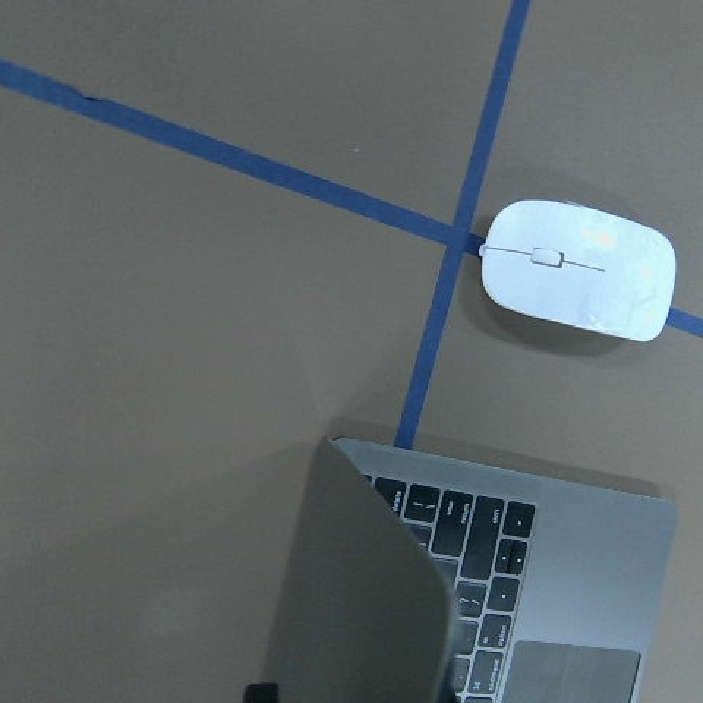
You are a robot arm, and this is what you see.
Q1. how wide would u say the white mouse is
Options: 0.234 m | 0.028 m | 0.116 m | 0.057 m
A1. 0.057 m

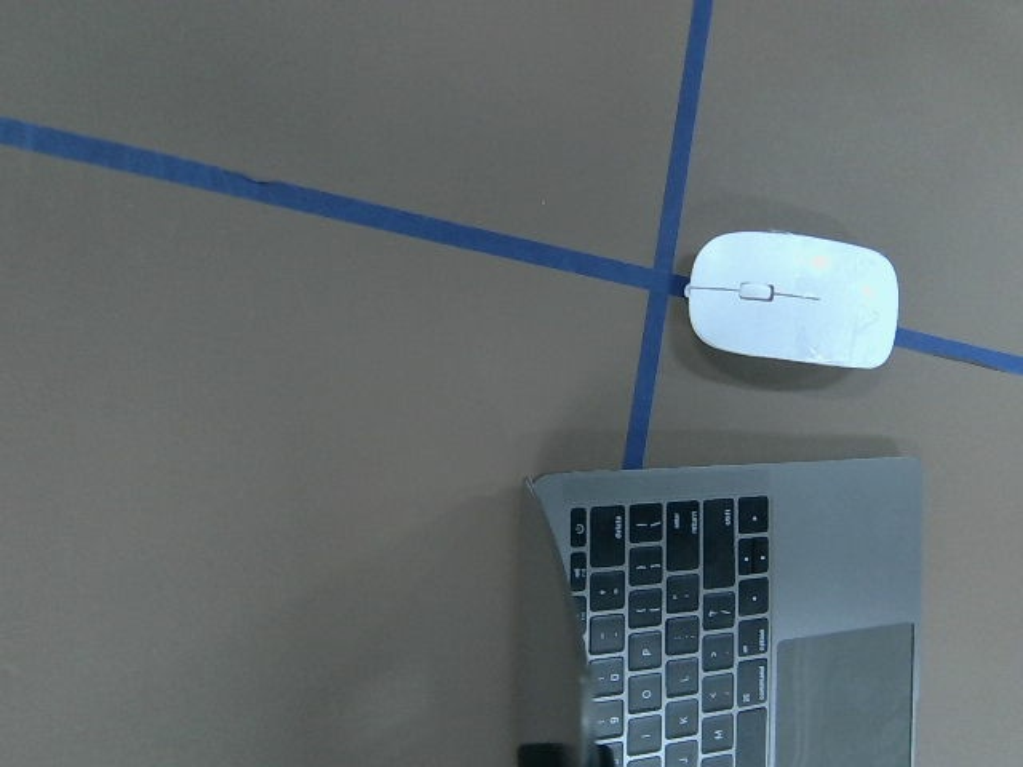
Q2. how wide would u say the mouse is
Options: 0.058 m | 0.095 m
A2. 0.058 m

